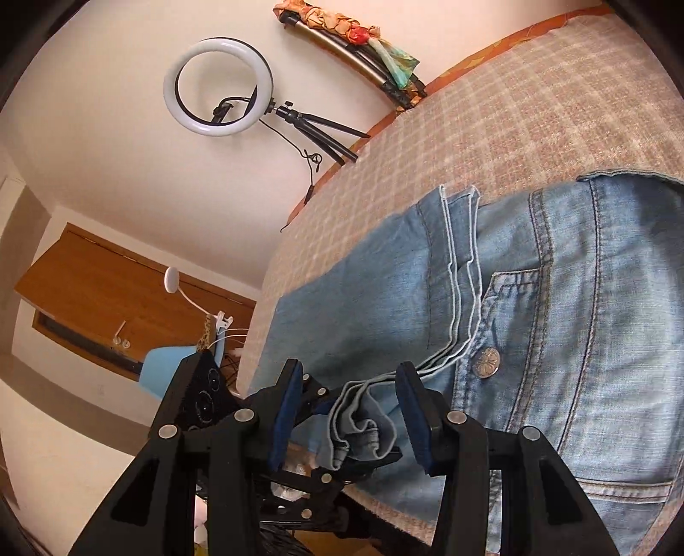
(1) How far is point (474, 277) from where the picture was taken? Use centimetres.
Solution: 15.3 centimetres
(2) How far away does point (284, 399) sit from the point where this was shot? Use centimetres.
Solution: 9.0 centimetres
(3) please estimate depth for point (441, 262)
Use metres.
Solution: 0.177 metres
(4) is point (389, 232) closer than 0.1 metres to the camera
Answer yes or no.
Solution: No
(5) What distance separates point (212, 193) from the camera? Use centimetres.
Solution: 87.0 centimetres
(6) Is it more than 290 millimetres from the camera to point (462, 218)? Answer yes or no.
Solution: No
